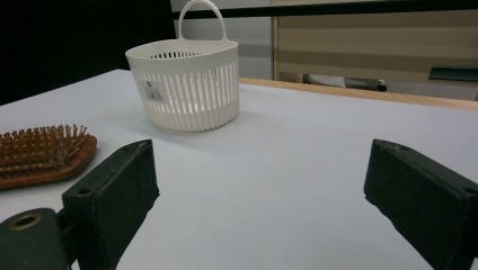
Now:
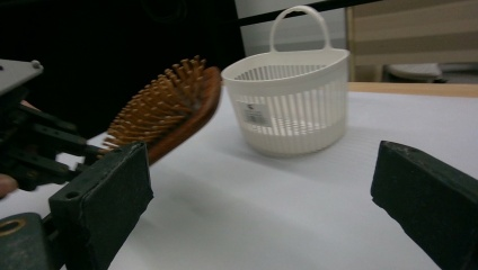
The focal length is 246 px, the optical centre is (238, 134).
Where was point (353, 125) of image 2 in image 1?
[245, 110]
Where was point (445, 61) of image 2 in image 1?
[350, 76]
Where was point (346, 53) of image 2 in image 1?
[236, 45]
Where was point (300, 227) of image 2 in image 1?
[177, 187]
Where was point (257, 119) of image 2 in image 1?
[156, 97]
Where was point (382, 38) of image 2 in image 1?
[301, 50]
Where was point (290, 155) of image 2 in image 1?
[186, 132]
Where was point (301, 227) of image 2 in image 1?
[178, 186]
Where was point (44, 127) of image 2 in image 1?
moved
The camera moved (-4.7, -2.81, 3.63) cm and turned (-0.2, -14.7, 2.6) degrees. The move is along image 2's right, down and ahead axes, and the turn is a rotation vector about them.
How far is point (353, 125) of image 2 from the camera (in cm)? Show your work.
Match in image 1: (245, 110)
Lens distortion: small
Without the rotation = (245, 110) rotated by (0.2, 14.7, -2.6) degrees = (309, 106)
Shift in x = 309 − 353 = -44 px
Pixels from centre = 309 − 238 = 71 px
Depth = (focal length × move right − pixels from centre × move ahead) / shift = (246 × (-4.7) − 71 × 3.63) / (-44) = (-1156.2 − 257.73) / (-44) = -1413.93 / (-44) = 32.1 cm
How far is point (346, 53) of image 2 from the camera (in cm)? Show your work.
Match in image 1: (236, 45)
Lens distortion: small
Without the rotation = (236, 45) rotated by (0.2, 14.7, -2.6) degrees = (296, 40)
Shift in x = 296 − 346 = -50 px
Pixels from centre = 296 − 238 = 58 px
Depth = (focal length × move right − pixels from centre × move ahead) / shift = (246 × (-4.7) − 58 × 3.63) / (-50) = (-1156.2 − 210.54) / (-50) = -1366.74 / (-50) = 27.3 cm
